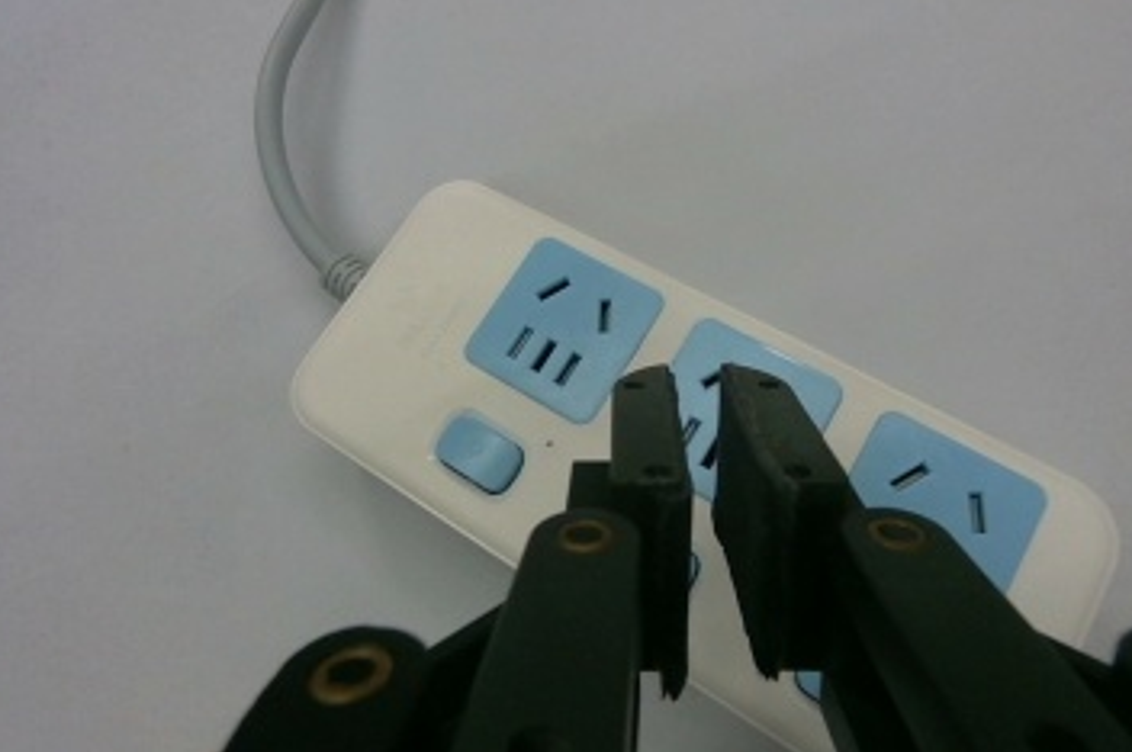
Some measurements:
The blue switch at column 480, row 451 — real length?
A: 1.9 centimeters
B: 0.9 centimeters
A

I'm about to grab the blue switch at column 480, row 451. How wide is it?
1.2 centimeters

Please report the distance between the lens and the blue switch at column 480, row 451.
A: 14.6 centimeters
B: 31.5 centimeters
A

